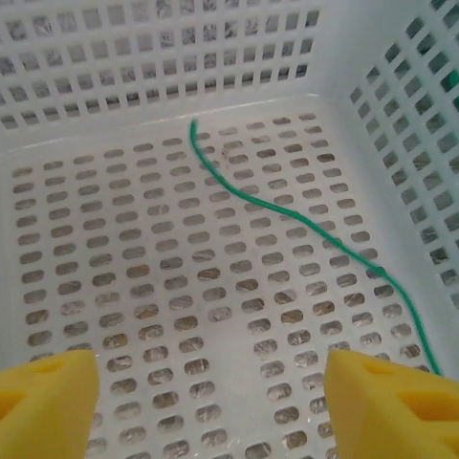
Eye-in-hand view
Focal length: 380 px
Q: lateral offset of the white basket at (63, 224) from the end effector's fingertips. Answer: Estimate: 7.1 cm left.
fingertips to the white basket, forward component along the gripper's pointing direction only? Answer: 9.5 cm ahead.
